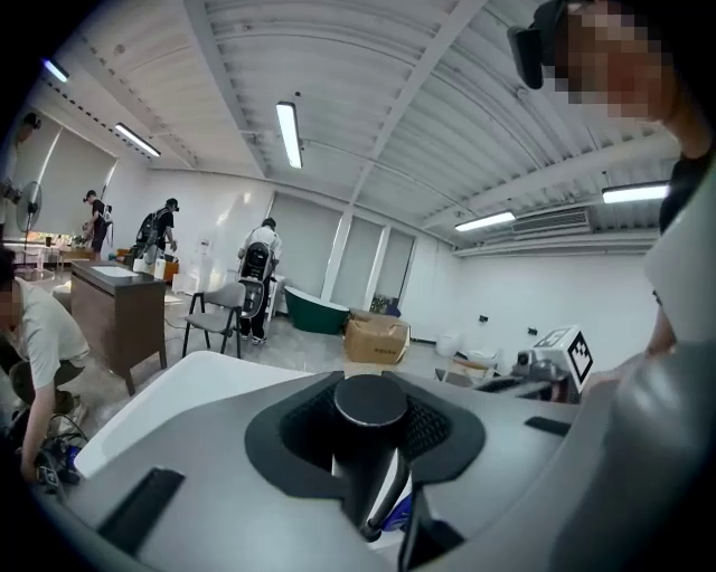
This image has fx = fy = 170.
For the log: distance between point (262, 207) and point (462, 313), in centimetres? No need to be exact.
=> They're about 540 centimetres apart.
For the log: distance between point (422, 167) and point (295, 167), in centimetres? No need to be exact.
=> They're about 193 centimetres apart.
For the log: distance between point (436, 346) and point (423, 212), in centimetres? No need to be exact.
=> They're about 305 centimetres apart.
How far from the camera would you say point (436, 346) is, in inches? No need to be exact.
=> It's 141 inches away.
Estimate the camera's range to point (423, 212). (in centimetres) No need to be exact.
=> Maybe 346 centimetres.
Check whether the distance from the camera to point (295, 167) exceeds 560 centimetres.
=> No.
